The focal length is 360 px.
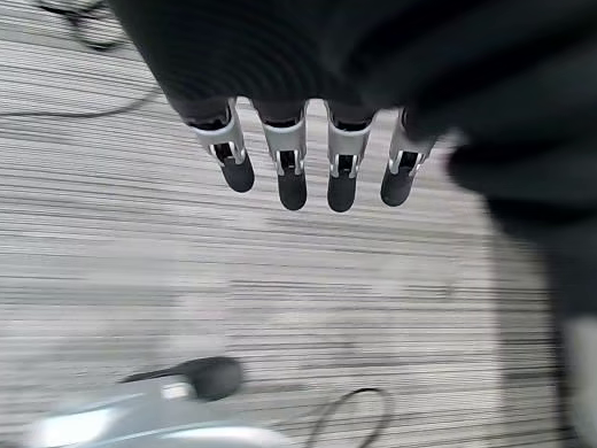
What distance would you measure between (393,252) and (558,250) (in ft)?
2.083

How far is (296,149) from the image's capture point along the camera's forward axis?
155 millimetres

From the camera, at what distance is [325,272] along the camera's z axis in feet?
2.176

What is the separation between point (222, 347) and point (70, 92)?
1.615ft

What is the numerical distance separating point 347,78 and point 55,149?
0.678m

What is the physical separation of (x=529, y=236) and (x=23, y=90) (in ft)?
2.518

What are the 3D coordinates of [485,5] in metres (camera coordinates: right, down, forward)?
(0.024, -0.028, 0.048)

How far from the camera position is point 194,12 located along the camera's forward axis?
0.224 ft

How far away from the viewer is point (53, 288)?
0.562m

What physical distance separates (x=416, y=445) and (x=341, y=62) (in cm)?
76.7

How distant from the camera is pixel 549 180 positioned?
7.3 cm

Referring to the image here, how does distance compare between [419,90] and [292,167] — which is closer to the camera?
[419,90]

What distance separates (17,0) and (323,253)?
2.209ft

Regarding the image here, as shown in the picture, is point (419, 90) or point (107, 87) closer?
point (419, 90)

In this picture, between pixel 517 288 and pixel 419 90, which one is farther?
pixel 517 288

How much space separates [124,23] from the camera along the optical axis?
2.95 inches

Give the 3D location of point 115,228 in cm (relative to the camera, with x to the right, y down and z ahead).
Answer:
(-29.4, 0.9, 60.4)

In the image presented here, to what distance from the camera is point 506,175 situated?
7.8cm

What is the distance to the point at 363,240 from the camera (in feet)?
2.285

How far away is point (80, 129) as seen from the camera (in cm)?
63.4

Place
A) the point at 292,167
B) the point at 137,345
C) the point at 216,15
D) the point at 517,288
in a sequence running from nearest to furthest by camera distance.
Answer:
the point at 216,15 → the point at 292,167 → the point at 137,345 → the point at 517,288

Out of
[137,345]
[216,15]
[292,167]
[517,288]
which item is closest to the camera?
[216,15]

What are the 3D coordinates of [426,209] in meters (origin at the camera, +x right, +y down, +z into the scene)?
(0.272, -0.030, 0.748)
